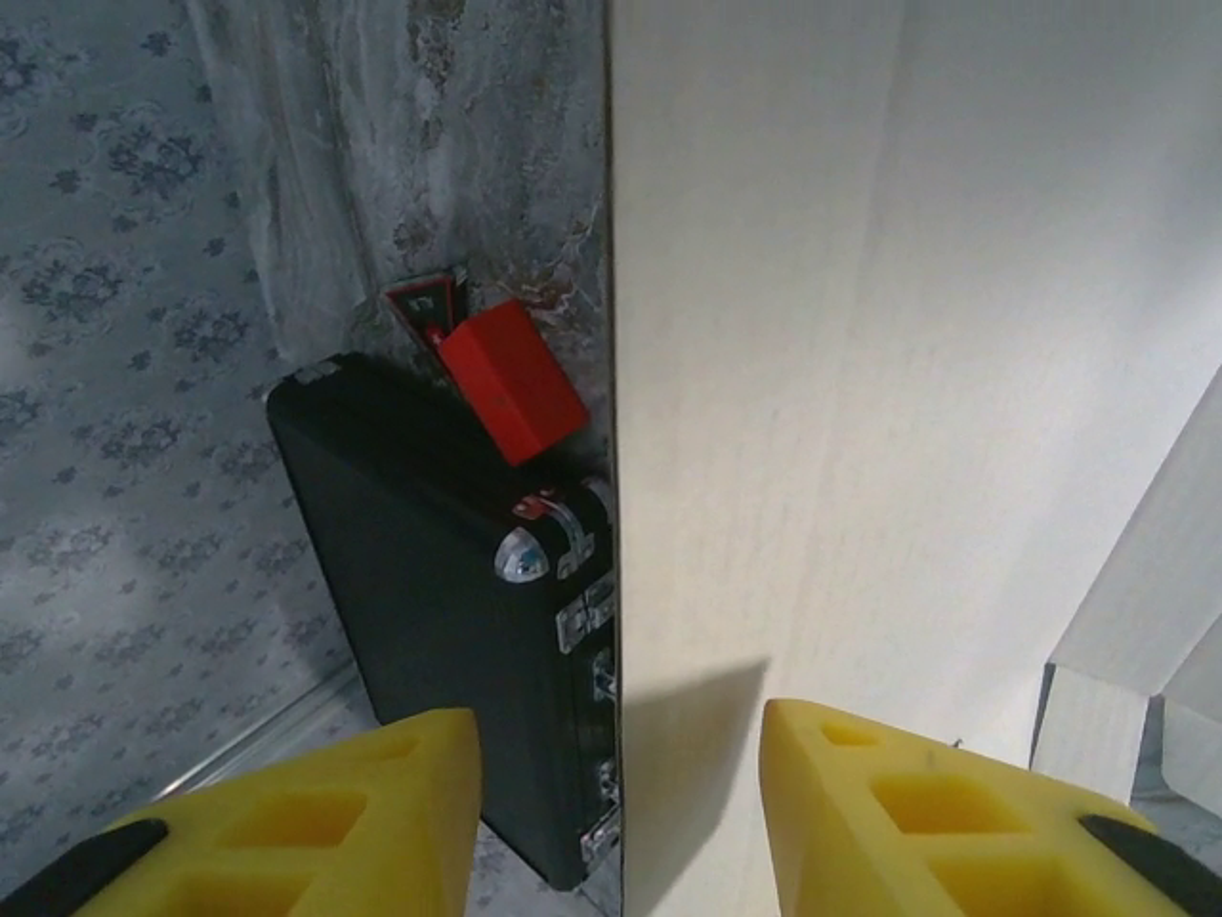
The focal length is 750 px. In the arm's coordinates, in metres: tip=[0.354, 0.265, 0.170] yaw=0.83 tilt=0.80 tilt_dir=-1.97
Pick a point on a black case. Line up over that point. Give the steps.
Black case: pixel (422, 524)
Spot straight below the gripper: (1055, 311)
Offset right in the image: about -0.189 m
Offset up in the image: about -0.138 m
Image right, in the arm's axes = (cos(yaw), sin(yaw)) = (cos(0.83), sin(0.83)) = (0.675, 0.738)
Image up, in the arm's axes = (-sin(yaw), cos(yaw)) = (-0.738, 0.675)
Move = offset right * image right + offset up * image up = -0.189 * (0.675, 0.738) + (-0.138) * (-0.738, 0.675) = (-0.026, -0.233) m
Target = tip + move = (0.354, 0.265) + (-0.026, -0.233) = (0.328, 0.032) m
Distance to move = sqrt((-0.026)^2 + (-0.233)^2) = 0.234 m
Lined up to begin with (within 0.02 m)? 0.234 >= 0.02, so no
